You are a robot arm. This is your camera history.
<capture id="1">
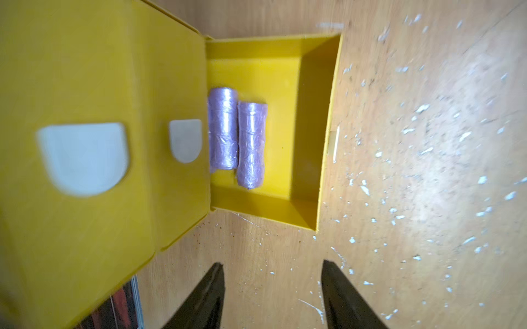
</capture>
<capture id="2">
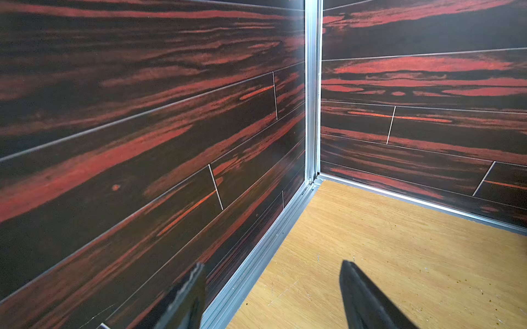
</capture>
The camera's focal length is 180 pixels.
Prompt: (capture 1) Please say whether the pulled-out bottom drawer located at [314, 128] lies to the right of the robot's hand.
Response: yes

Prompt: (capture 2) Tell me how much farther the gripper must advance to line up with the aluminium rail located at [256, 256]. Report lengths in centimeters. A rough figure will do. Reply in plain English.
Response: 27 cm forward.

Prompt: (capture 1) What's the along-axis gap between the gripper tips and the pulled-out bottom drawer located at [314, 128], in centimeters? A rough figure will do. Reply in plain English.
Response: The pulled-out bottom drawer located at [314, 128]: 17 cm.

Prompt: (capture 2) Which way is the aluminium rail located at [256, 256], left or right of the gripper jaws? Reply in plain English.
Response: I'd say left.

